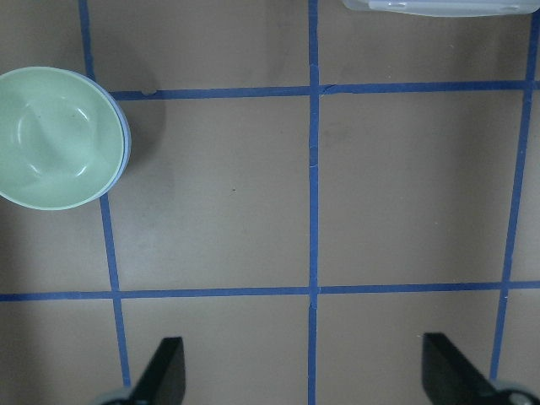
the green bowl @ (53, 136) lateral position vs fingertips: Left by 0.249 m
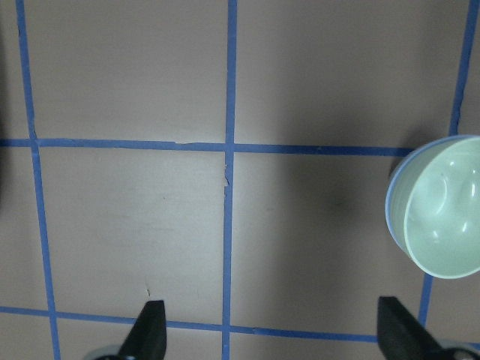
the blue bowl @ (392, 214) lateral position vs fingertips: Right by 0.129 m
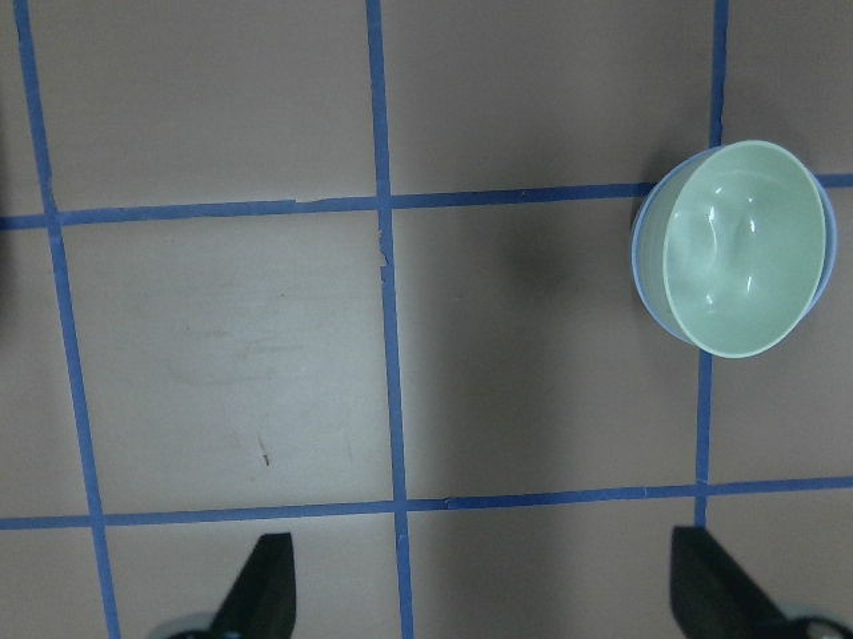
the green bowl @ (743, 245) lateral position vs fingertips: Right by 0.209 m
